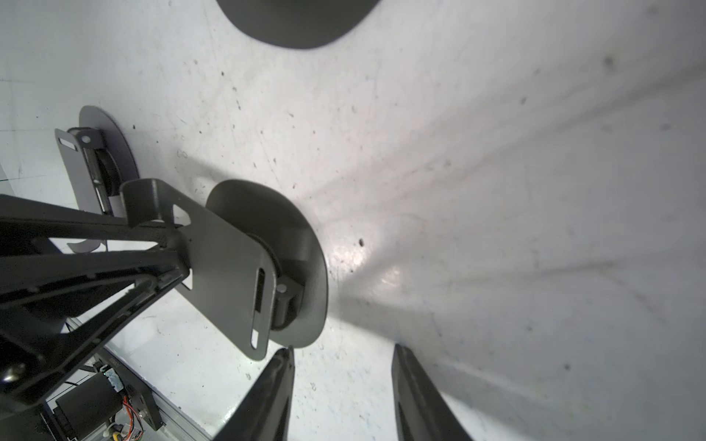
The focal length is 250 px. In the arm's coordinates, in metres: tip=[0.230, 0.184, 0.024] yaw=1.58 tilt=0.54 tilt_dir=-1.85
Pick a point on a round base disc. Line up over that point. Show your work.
Round base disc: at (246, 204)
Spot straight below the gripper: (357, 342)
Offset right in the picture: about -0.056 m
Offset up in the picture: about 0.049 m
Picture right, in the arm's axes = (cos(yaw), sin(yaw)) = (cos(1.58), sin(1.58)) = (-0.009, 1.000)
Picture up, in the arm's axes = (-sin(yaw), cos(yaw)) = (-1.000, -0.009)
Move = offset right * picture right + offset up * picture up = -0.056 * (-0.009, 1.000) + 0.049 * (-1.000, -0.009) = (-0.048, -0.056) m
Goal = tip + move = (0.230, 0.184) + (-0.048, -0.056) = (0.182, 0.128) m
Distance to move = sqrt((-0.048)^2 + (-0.056)^2) = 0.074 m
Lined up before the move (within 0.02 m)? 0.074 >= 0.02, so no
